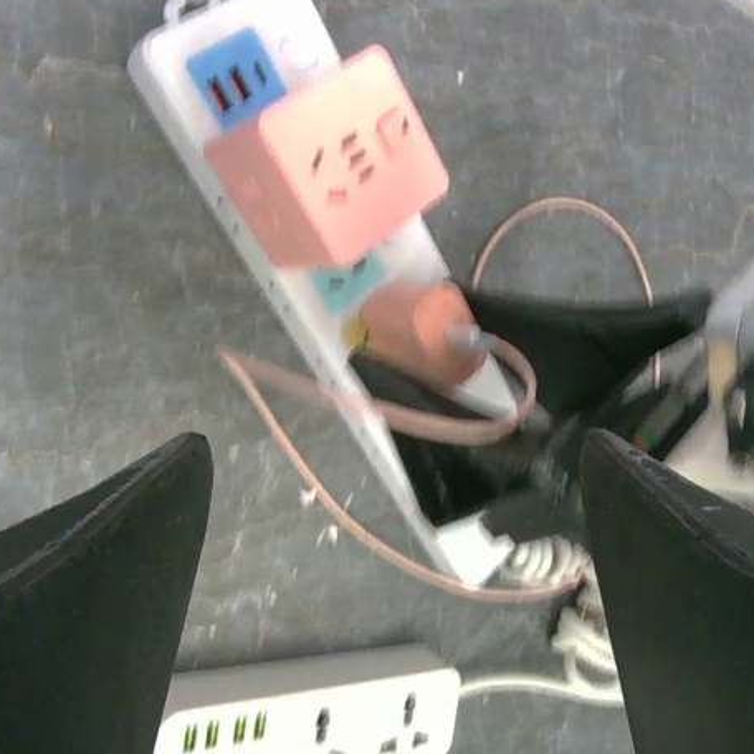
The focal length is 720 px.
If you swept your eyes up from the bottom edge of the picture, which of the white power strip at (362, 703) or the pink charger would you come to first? the white power strip
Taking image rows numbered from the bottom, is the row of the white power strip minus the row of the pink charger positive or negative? negative
